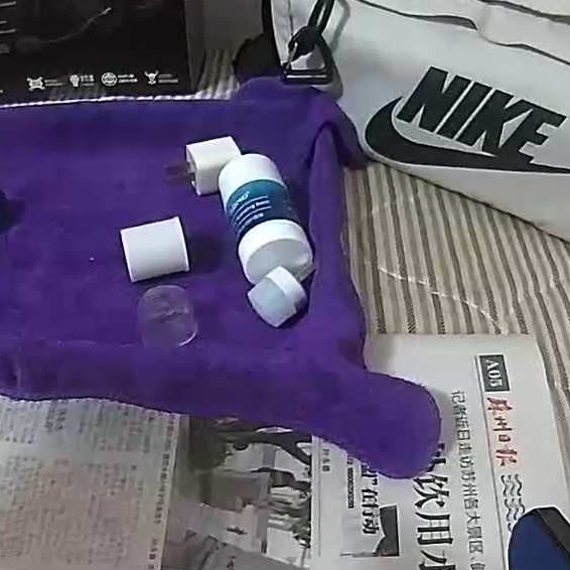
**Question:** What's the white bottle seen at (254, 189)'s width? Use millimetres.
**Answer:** About 32 millimetres.

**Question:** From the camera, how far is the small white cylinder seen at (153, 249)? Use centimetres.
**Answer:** About 31.2 centimetres.

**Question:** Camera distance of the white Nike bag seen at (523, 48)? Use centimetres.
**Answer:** About 29.0 centimetres.

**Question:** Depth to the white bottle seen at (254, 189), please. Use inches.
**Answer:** About 12.7 inches.

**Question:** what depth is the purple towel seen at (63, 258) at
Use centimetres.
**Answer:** About 34.3 centimetres.

